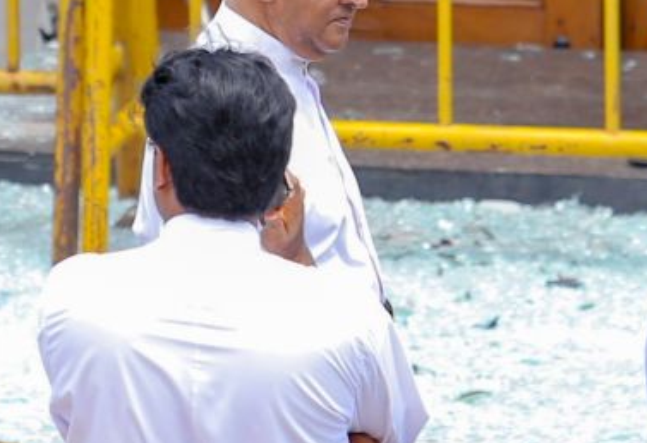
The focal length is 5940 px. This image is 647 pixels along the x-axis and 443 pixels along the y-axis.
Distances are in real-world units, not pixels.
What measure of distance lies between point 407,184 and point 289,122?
44.2 feet

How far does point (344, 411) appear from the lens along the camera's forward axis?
24.5 ft

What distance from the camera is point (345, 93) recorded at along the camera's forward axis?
23.6 meters

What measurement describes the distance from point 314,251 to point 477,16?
1688 cm

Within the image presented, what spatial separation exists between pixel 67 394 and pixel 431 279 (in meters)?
11.4

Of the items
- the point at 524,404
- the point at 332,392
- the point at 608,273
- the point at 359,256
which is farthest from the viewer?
the point at 608,273

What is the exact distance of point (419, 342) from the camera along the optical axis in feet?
56.8

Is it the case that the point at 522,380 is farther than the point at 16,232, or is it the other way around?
the point at 16,232

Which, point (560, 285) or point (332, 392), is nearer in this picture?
point (332, 392)

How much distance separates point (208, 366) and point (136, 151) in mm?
13205

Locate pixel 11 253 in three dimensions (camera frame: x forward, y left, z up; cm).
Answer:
(1961, 103, -10)

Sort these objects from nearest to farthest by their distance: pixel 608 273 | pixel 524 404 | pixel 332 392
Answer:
pixel 332 392 → pixel 524 404 → pixel 608 273

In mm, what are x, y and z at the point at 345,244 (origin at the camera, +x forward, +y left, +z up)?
(9477, -36, -37)

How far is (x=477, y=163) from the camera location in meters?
21.4

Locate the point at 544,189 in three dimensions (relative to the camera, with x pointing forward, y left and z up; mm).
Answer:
(20959, -781, 112)

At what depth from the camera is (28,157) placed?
71.1 ft

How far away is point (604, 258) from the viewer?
19.5m

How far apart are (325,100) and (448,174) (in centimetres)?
221

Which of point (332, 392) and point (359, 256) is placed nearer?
point (332, 392)

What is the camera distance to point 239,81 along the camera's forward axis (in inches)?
297

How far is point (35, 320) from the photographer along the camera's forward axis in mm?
17575

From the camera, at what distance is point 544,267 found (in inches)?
757

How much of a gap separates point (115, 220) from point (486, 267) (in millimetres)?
1628
